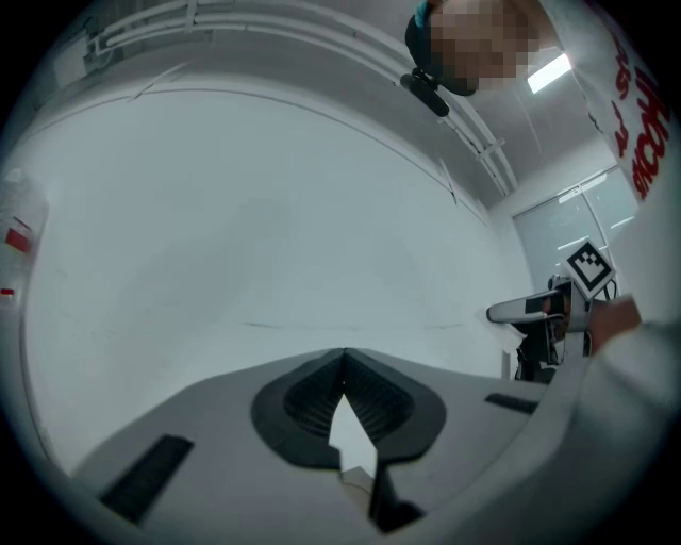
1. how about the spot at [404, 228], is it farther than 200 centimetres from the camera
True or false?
False.
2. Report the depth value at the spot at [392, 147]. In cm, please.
Approx. 88.5 centimetres.
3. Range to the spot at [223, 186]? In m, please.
Approx. 0.390 metres.
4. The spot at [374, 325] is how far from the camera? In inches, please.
Approx. 19.3 inches.
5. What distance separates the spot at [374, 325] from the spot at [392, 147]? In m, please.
Approx. 1.098 metres.
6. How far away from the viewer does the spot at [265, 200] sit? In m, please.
Approx. 0.439 metres.
